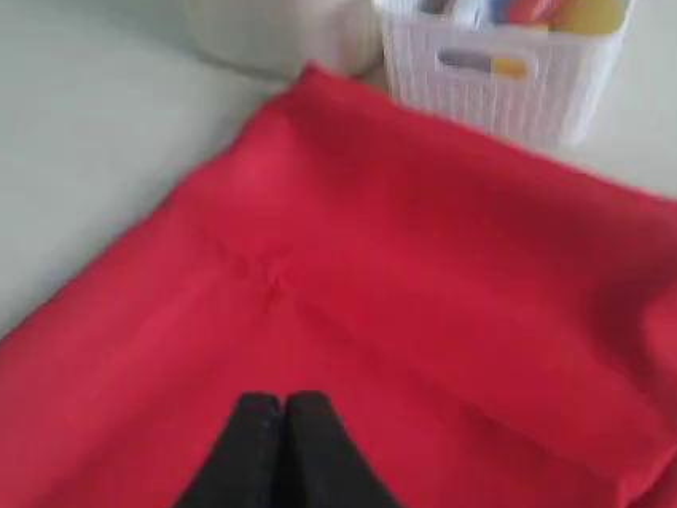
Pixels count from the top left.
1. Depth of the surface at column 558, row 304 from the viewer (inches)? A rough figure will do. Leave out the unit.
16
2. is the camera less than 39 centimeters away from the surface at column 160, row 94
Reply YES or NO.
NO
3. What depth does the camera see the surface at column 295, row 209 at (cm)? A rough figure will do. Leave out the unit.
48
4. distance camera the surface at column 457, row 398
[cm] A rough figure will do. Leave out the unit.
39
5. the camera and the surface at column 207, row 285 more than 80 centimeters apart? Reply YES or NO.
NO
